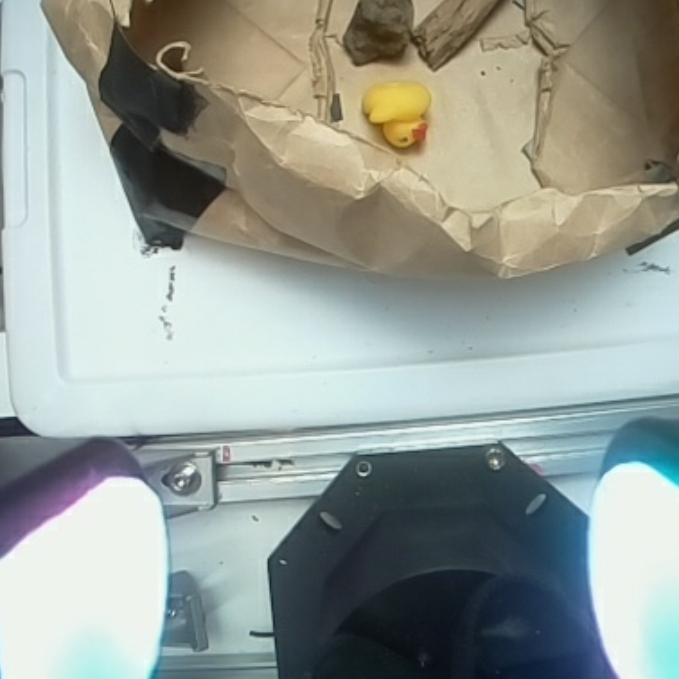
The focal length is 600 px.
Side to side, the width of the yellow duck is about 0.027 m.
